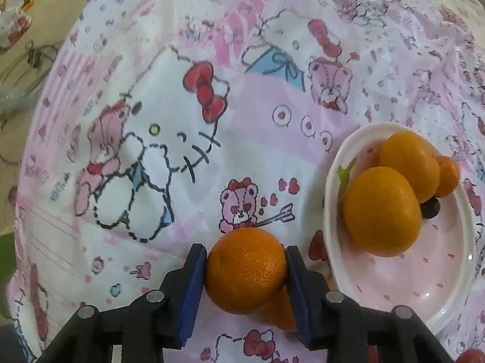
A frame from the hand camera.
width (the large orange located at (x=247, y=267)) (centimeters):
4.2
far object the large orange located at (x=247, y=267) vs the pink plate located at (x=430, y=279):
pink plate
